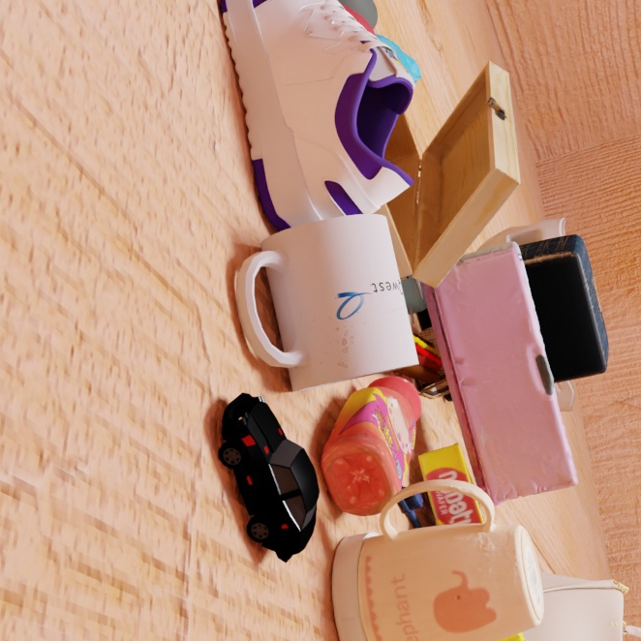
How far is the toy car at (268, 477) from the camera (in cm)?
47.7
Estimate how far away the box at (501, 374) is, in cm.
81.0
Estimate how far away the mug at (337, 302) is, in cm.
55.8
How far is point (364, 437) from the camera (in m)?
0.62
